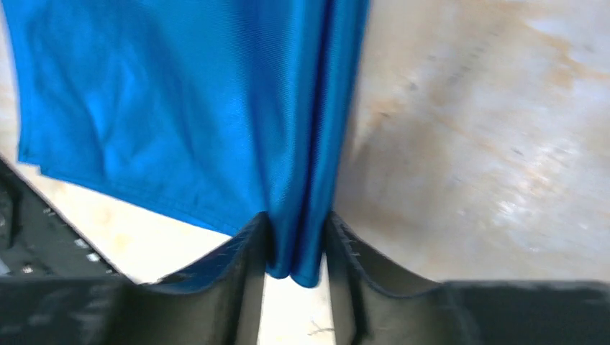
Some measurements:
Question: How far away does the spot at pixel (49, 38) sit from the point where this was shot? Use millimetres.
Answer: 209mm

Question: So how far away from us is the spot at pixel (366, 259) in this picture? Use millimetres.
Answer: 88mm

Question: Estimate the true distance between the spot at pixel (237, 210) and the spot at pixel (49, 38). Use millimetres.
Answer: 181mm

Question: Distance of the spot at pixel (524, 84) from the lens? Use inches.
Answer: 4.2in

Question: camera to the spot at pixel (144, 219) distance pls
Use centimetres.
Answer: 21.5cm

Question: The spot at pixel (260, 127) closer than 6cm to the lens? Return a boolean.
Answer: false

